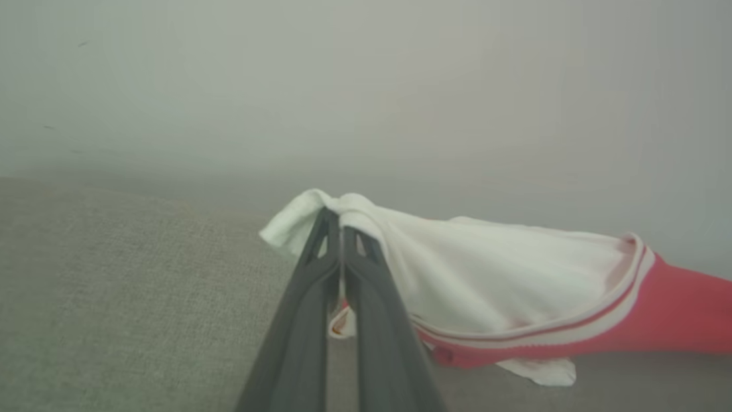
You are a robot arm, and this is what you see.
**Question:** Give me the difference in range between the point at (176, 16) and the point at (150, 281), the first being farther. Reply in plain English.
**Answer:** From the viewpoint, the point at (176, 16) is farther than the point at (150, 281) by approximately 106 millimeters.

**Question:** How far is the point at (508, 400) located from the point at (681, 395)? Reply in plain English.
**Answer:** Taking depth into account, the point at (508, 400) and the point at (681, 395) are 164 millimeters apart.

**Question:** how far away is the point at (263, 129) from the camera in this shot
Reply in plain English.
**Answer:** The point at (263, 129) has a depth from the camera of 373 millimeters.

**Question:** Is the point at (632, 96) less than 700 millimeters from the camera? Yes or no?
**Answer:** Yes

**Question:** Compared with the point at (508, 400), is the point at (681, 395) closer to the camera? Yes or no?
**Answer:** No

